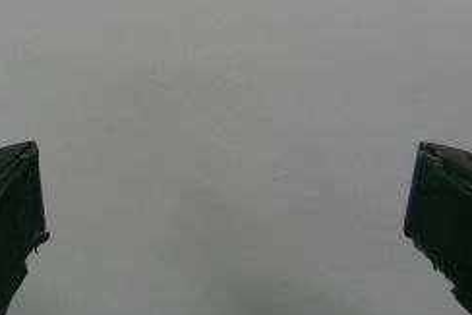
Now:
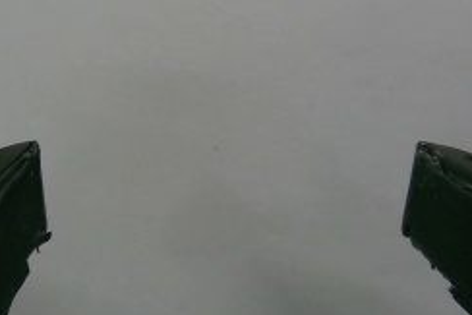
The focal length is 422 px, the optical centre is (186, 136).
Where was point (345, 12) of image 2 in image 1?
[399, 51]
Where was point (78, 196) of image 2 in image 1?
[137, 216]
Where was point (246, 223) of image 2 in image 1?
[305, 258]
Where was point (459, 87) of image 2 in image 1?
out of view
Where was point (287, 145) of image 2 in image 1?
[344, 182]
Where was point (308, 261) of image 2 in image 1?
[366, 303]
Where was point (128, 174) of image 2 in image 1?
[187, 198]
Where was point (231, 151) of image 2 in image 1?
[289, 183]
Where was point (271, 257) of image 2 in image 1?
[330, 296]
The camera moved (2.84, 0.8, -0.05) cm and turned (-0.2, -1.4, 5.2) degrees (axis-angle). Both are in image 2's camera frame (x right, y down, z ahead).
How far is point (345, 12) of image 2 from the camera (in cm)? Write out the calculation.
Match in image 1: (399, 51)
Lens distortion: small
Corrected for the turn = (399, 51) rotated by (0.2, 1.4, -5.2) degrees = (403, 29)
Shift in x = 403 - 345 = 58 px
Pixels from centre = 403 - 186 = 217 px
Depth = (focal length · move right - pixels from centre · move ahead) / shift = (422 · 2.84 - 217 · (-0.05)) / 58 = (1198.48 - (-10.85)) / 58 = 1209.33 / 58 = 20.9 cm
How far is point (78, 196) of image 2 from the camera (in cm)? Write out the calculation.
Match in image 1: (137, 216)
Lens distortion: small
Corrected for the turn = (137, 216) rotated by (0.2, 1.4, -5.2) degrees = (155, 218)
Shift in x = 155 - 78 = 77 px
Pixels from centre = 155 - 186 = -31 px
Depth = (focal length · move right - pixels from centre · move ahead) / shift = (422 · 2.84 - (-31) · (-0.05)) / 77 = (1198.48 - 1.55) / 77 = 1196.93 / 77 = 15.5 cm
